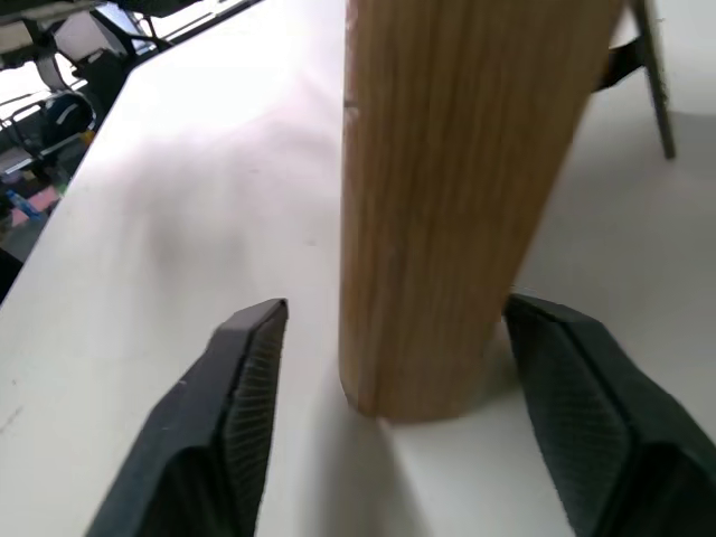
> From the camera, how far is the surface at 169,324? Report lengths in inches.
The depth is 6.0 in.
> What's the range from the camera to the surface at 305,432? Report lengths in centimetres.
Estimated at 10.6 cm.
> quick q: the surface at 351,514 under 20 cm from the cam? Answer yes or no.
yes
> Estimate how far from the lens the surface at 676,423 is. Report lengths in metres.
Looks like 0.060 m.
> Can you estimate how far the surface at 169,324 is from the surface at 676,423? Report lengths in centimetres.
Around 14.3 cm.
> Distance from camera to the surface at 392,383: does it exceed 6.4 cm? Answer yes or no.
yes
